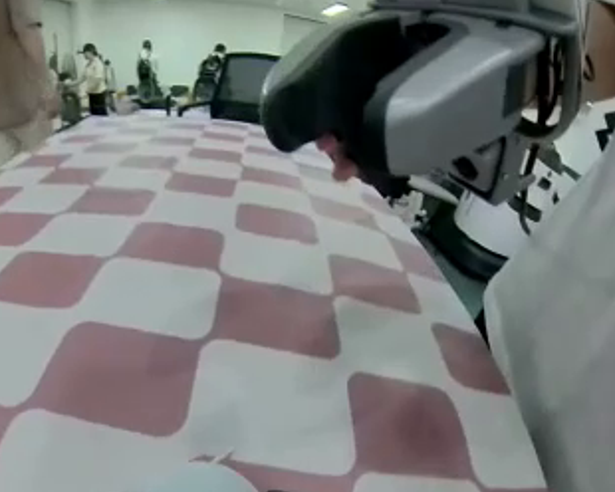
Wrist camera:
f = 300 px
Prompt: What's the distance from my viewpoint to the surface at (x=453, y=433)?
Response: The surface at (x=453, y=433) sits 16.9 cm from the camera.

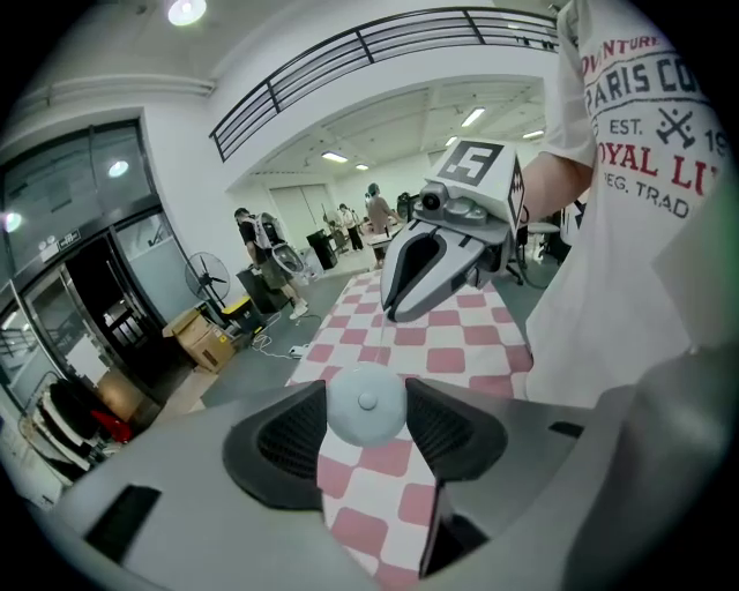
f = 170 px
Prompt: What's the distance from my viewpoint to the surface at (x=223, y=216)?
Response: The surface at (x=223, y=216) sits 255.3 cm from the camera.

